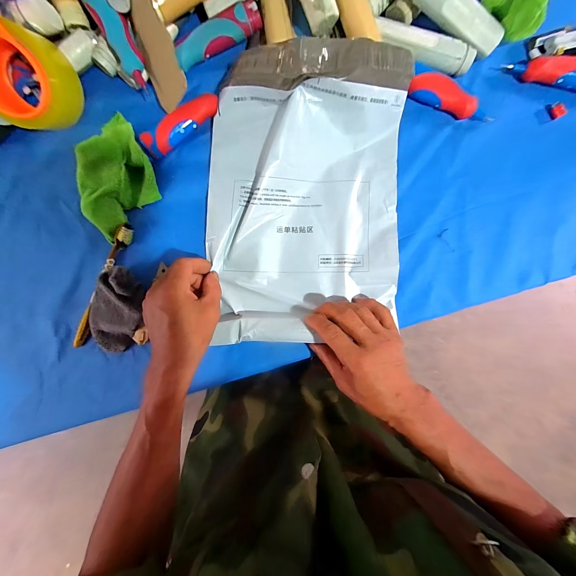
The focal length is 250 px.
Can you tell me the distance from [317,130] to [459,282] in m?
0.274

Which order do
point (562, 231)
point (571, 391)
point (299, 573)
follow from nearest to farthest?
point (299, 573), point (562, 231), point (571, 391)

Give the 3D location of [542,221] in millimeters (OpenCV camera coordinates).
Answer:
(344, -90, 340)

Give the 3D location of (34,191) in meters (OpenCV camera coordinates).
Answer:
(-0.352, -0.134, 0.350)

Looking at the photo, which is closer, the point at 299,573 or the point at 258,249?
the point at 299,573

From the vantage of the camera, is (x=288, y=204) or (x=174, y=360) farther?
(x=288, y=204)

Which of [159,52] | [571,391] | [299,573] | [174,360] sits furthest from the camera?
[571,391]

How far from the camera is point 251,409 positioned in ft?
1.332

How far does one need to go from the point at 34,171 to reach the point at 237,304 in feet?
1.104

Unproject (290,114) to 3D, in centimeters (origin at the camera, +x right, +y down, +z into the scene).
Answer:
(0.3, -20.7, 30.0)

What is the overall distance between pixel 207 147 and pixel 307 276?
221 mm

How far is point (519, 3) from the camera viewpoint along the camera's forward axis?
0.293 meters

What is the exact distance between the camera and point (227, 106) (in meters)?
0.323

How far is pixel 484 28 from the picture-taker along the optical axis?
0.312 m

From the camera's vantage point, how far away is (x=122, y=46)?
0.304 metres

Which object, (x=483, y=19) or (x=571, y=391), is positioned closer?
(x=483, y=19)

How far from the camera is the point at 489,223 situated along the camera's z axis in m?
0.344

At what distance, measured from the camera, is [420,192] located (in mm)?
342

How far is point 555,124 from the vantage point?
13.20 inches

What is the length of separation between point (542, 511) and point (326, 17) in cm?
57.2

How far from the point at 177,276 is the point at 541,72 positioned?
523 millimetres

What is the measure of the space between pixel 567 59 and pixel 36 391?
0.832 metres

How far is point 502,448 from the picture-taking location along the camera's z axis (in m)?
0.895
